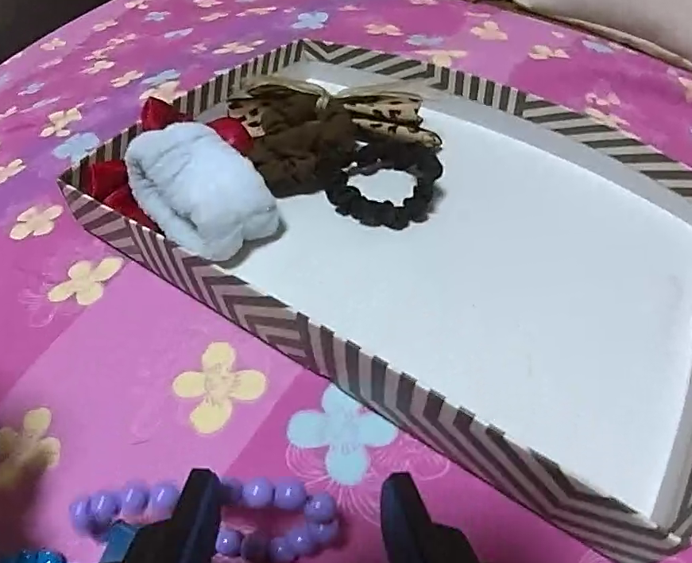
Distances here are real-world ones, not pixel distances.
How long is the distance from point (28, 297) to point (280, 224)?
0.477 ft

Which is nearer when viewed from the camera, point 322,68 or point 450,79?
point 450,79

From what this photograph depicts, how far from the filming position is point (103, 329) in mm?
209

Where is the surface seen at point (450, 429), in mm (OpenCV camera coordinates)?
(33, 45, 144)

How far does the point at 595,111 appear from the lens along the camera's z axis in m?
0.36

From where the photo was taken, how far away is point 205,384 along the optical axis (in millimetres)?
187

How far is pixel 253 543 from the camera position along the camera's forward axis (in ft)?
0.46

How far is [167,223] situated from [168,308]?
0.144ft

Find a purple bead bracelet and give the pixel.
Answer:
[269,526]

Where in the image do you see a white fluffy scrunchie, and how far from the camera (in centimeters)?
(199, 196), 21.7 centimeters

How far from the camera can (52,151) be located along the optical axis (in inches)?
13.43

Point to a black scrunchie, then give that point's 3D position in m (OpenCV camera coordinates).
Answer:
(381, 188), at (0.020, -0.053, 0.270)

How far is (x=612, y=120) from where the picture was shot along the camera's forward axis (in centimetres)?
35.1

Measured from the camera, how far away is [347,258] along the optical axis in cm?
23.2

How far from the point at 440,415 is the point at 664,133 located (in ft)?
1.21

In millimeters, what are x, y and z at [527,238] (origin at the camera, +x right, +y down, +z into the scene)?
(94, -25, 240)

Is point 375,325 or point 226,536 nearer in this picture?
point 226,536

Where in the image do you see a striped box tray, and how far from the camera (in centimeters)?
(317, 356), 17.1 centimeters

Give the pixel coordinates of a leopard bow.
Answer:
(317,121)

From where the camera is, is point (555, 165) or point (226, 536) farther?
point (555, 165)

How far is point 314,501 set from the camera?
0.15 metres

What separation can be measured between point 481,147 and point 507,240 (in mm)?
90
